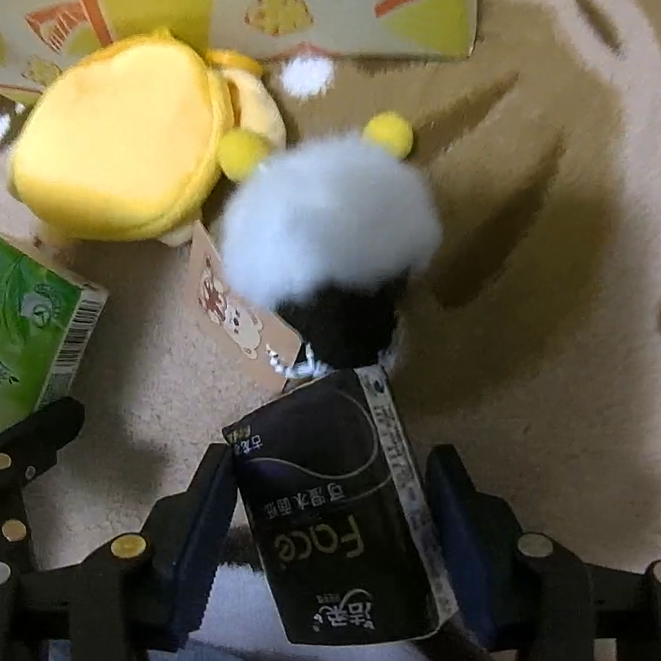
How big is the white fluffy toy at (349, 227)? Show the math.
Real span: about 5.2 cm
Endpoints: (275, 313), (406, 162)
Apparent span = sqrt((406 - 275)^2 + (313 - 162)^2) = 200 px
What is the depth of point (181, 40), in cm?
14.9
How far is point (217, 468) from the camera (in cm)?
10.3
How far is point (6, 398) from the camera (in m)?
0.135
